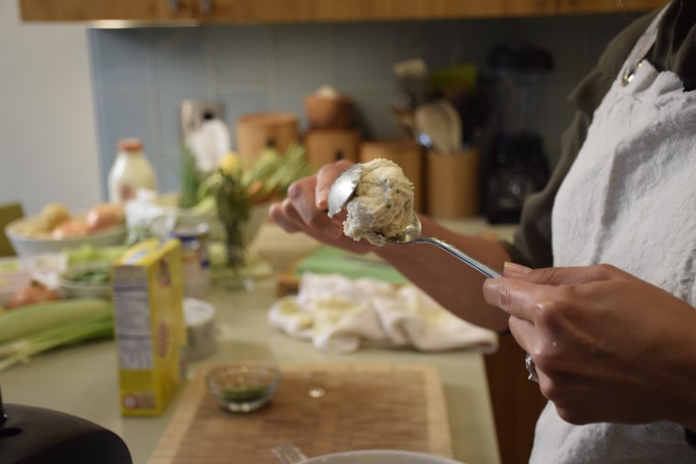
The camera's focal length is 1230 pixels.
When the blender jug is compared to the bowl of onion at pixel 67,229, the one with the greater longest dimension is the blender jug.
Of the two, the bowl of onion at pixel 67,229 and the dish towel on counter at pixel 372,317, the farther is the bowl of onion.
